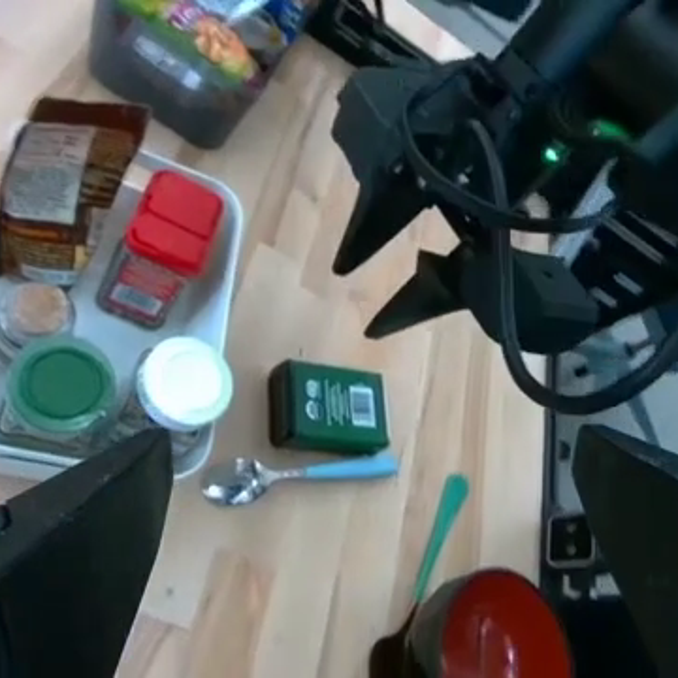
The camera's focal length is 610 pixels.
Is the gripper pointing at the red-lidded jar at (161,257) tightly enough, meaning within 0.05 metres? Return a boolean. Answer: false
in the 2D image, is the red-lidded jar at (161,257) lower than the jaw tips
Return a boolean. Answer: false
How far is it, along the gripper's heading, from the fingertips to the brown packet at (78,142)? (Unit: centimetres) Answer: roughly 25.4 centimetres
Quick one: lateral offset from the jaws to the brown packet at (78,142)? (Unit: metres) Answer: 0.144 metres to the left
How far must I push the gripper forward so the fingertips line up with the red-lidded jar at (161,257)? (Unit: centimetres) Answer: roughly 24.0 centimetres
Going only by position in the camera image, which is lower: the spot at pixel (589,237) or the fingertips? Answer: the fingertips
